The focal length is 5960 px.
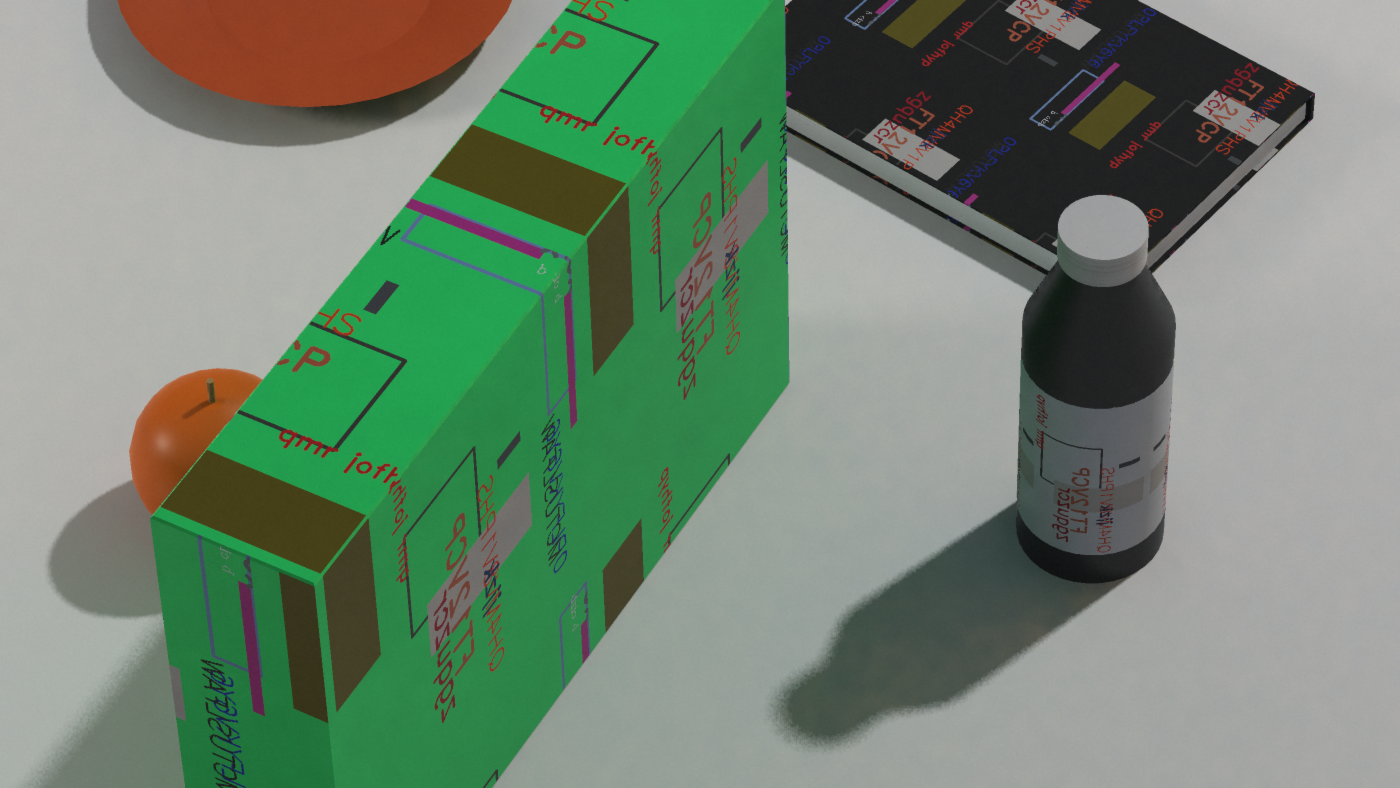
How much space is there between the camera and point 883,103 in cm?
220.7

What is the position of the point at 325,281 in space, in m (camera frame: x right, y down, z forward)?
(-0.136, -0.041, 2.170)

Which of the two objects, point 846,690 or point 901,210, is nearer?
point 846,690

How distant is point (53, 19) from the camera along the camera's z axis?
7.436 ft

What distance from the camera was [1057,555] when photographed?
205.9cm

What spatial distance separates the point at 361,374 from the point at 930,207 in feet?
1.236

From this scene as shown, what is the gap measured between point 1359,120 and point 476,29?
332 mm

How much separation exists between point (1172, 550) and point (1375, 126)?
225 millimetres

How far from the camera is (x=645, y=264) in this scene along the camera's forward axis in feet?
6.441

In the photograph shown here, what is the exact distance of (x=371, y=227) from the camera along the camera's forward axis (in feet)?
7.180

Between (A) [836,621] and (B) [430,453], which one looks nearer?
(B) [430,453]

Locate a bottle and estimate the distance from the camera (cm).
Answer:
(1095, 400), 199.6 cm

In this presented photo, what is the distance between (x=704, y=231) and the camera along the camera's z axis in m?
2.001

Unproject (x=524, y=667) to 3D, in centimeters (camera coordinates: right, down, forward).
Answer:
(-5.9, 9.2, 199.5)

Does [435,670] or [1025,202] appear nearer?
[435,670]

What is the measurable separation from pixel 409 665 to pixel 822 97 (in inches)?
15.35

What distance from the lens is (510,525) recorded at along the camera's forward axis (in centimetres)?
193.8

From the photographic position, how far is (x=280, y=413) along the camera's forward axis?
1859 millimetres
